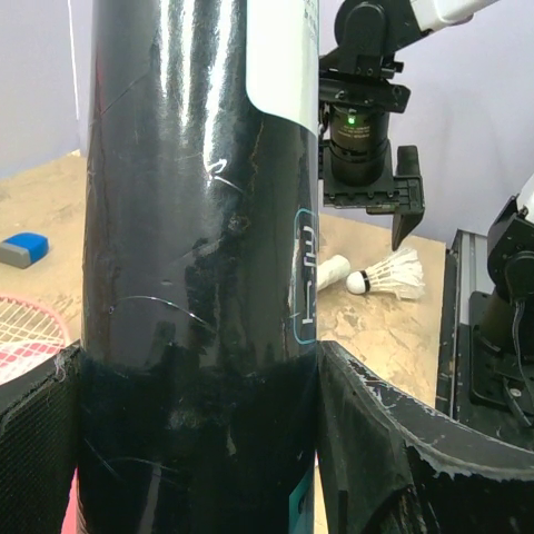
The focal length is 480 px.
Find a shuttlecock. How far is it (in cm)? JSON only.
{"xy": [395, 275], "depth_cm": 55.2}
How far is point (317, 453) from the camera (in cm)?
12.8
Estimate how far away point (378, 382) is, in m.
0.113
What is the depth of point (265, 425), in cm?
11.2
